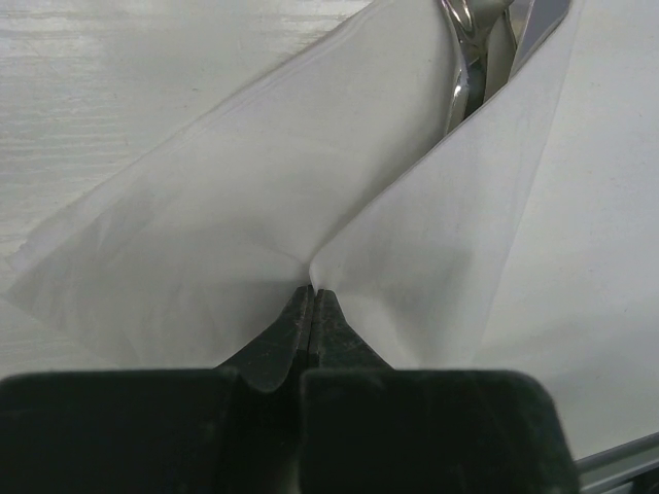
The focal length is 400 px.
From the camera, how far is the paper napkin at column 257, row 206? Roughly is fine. The paper napkin at column 257, row 206 sits about 13 cm away.
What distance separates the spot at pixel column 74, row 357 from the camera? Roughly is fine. 13 cm.
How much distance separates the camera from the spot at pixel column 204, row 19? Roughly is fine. Looks like 10 cm.
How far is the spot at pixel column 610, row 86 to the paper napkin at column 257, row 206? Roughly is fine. approx 14 cm
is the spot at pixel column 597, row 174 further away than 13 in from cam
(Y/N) N
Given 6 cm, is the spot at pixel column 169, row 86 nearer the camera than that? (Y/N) N
